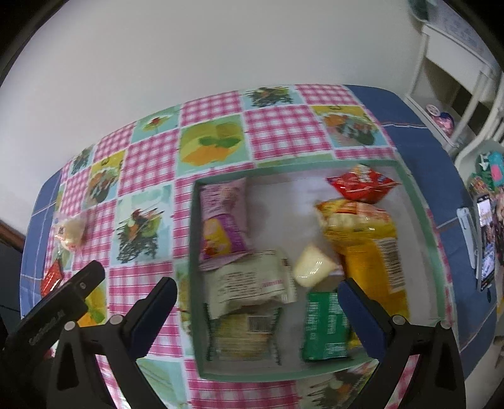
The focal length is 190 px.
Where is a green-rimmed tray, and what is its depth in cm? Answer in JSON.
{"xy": [419, 201], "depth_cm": 18.8}
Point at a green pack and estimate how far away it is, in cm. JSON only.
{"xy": [324, 324], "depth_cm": 15.2}
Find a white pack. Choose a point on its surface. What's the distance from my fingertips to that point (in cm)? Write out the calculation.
Where the fingertips would meet: at (257, 274), depth: about 12.9 cm
White pack: at (252, 283), depth: about 17.7 cm
Ahead = object depth - fingertip depth = 17.7 - 12.9 = 4.8 cm
Right of the fingertips: about -0.4 cm
Down from the fingertips: about 2.2 cm
Straight-line distance = sqrt(ahead^2 + right^2 + down^2) = sqrt(4.8^2 + (-0.4)^2 + 2.2^2) = 5.3 cm
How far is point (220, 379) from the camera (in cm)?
13.9
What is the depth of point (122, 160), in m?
0.305
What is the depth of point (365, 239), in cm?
16.5
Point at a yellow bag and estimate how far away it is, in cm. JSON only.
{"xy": [369, 242], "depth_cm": 15.4}
